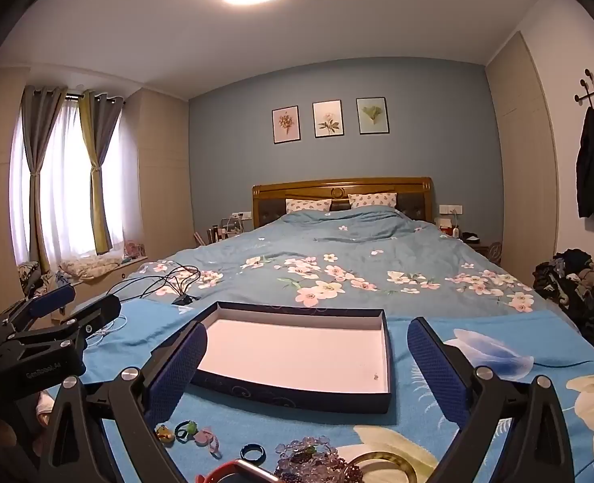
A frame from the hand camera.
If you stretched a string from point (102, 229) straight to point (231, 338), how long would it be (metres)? ~2.525 m
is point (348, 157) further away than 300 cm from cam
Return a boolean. False
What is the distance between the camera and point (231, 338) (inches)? Maybe 14.3 in.
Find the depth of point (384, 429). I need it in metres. The camera is 0.171 m from point (384, 429).
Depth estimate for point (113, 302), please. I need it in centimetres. 14.6 cm, roughly.
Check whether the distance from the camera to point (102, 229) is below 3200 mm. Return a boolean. True
